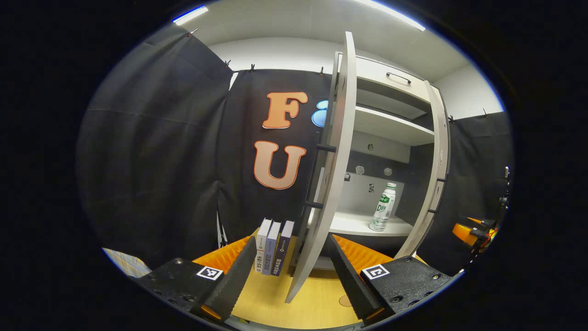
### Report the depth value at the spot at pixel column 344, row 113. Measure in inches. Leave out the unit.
6.9

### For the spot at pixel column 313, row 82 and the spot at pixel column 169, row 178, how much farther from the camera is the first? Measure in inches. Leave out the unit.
16.6

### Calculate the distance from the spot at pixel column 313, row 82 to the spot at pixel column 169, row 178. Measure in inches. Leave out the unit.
45.4

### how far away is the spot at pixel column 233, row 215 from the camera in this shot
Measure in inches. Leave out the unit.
34.9

